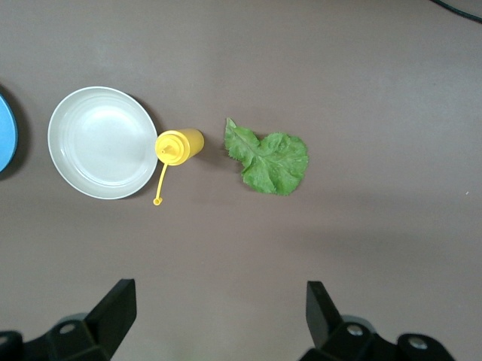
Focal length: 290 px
Q1. Compute the position of the yellow squeeze bottle relative to the camera in millimeters. Axis convention: x forward, y left, z up.
A1. 379, 86, 46

Q2. Locate the green lettuce leaf relative to the gripper fingertips. Express the answer as x, y, z in millimeters on the camera axes x forward, y left, z up.
A2. 356, -66, 96

